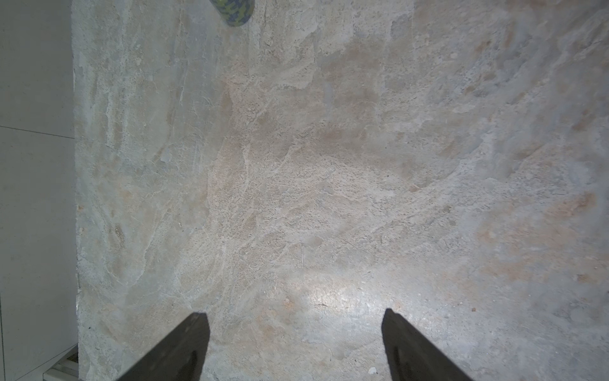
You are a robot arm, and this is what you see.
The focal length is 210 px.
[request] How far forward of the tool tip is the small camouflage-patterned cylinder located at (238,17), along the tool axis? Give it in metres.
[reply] 0.202 metres
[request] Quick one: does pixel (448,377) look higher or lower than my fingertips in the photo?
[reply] Lower
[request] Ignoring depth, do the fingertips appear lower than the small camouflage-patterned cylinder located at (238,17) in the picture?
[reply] Yes
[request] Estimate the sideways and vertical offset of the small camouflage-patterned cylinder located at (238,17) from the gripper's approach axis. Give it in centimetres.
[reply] Left: 6.0 centimetres and up: 14.2 centimetres
